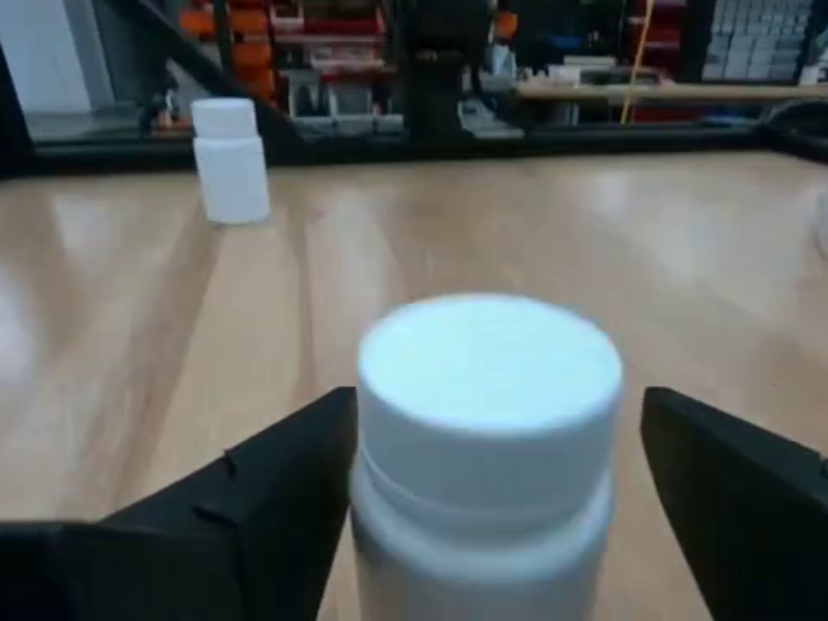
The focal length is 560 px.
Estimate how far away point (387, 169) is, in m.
0.494
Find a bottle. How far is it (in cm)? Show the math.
Pixel: (489, 370)
Edge pixels: (359, 452), (611, 469)
Apparent size = sqrt((611 - 359)^2 + (469 - 452)^2) = 253 px
Physical size: about 3.3 cm
Distance = focal length * physical size / apparent size = 560 * 3.3 / 253 = 7.3 cm
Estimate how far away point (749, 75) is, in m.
2.264
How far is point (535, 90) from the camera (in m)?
2.027
